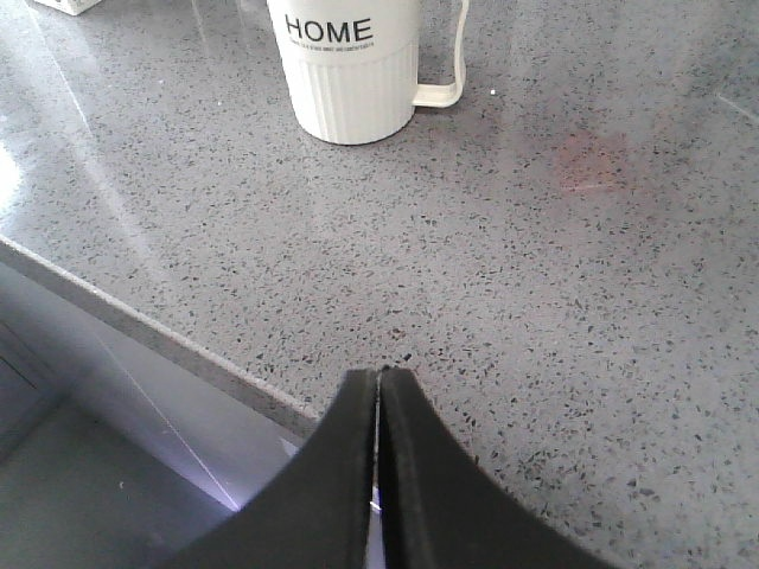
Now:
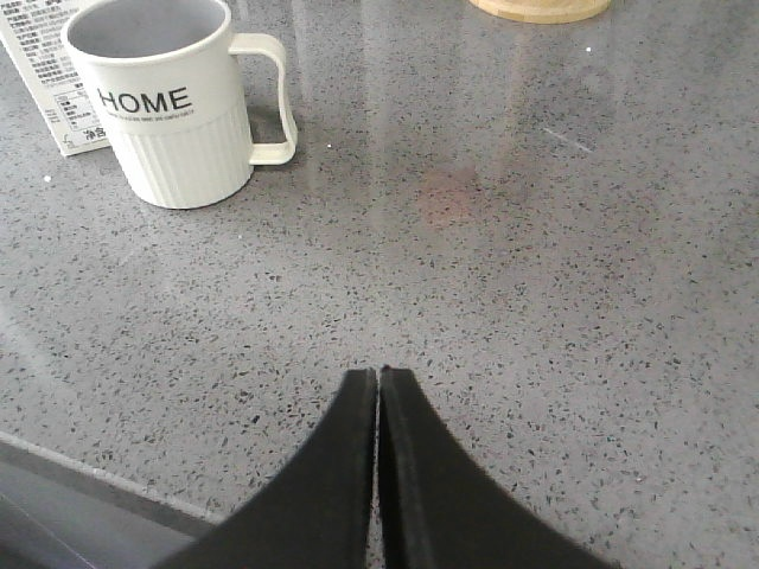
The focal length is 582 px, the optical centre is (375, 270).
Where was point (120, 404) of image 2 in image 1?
[281, 323]
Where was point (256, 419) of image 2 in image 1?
[408, 357]
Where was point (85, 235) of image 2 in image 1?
[253, 160]
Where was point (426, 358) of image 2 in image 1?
[586, 324]
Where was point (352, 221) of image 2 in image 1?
[514, 173]
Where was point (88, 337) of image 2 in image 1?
[254, 256]
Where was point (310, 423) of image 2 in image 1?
[460, 370]
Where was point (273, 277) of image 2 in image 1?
[429, 222]
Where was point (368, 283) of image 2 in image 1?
[527, 239]
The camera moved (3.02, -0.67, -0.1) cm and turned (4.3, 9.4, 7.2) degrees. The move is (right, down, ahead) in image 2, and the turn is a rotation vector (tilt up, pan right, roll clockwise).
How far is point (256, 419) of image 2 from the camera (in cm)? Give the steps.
In image 1: (408, 357)
Lens distortion: small
Corrected for the turn = (408, 357) rotated by (-4.3, -9.4, -7.2) degrees = (326, 404)
Shift in x = 326 - 256 = 70 px
Pixels from centre = 326 - 375 = -49 px
Depth = (focal length * move right - pixels from centre * move ahead) / shift = (582 * 3.02 - (-49) * (-0.1)) / 70 = (1757.64 - 4.9) / 70 = 1752.74 / 70 = 25.0 cm
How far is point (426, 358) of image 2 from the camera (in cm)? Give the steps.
In image 1: (586, 324)
Lens distortion: small
Corrected for the turn = (586, 324) rotated by (-4.3, -9.4, -7.2) degrees = (492, 345)
Shift in x = 492 - 426 = 66 px
Pixels from centre = 492 - 375 = 117 px
Depth = (focal length * move right - pixels from centre * move ahead) / shift = (582 * 3.02 - 117 * (-0.1)) / 66 = (1757.64 - (-11.7)) / 66 = 1769.34 / 66 = 26.8 cm
